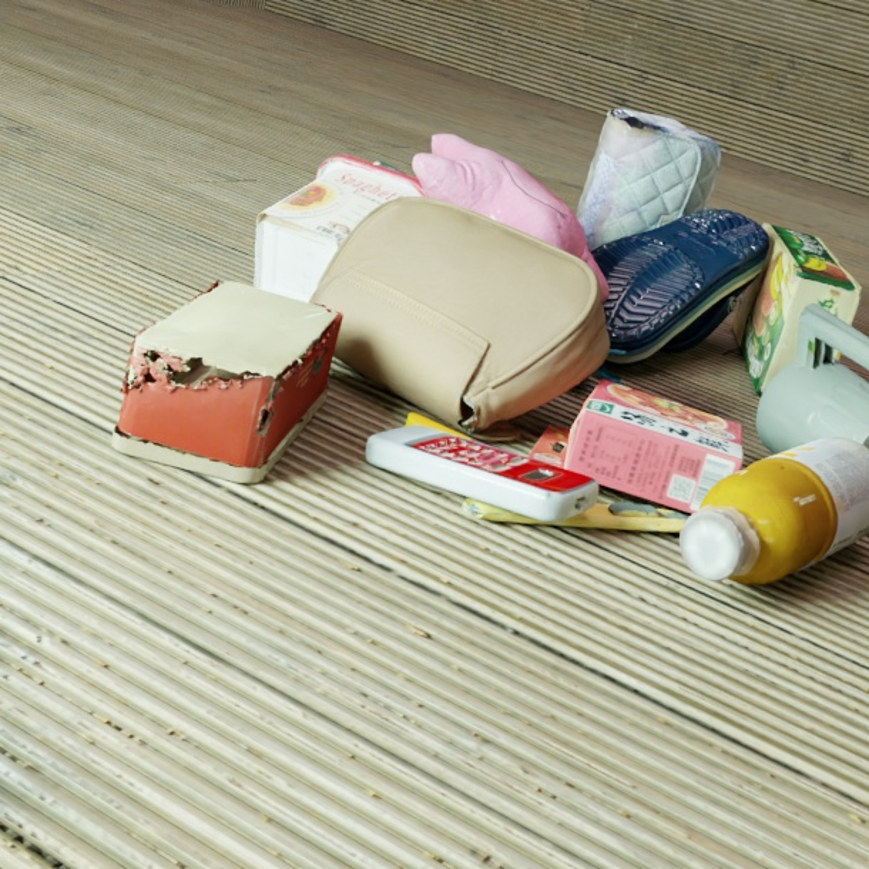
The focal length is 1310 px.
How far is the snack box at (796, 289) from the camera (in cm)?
121.4
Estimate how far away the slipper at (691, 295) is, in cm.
116.7
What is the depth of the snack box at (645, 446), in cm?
83.9
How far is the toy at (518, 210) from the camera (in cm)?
104.5
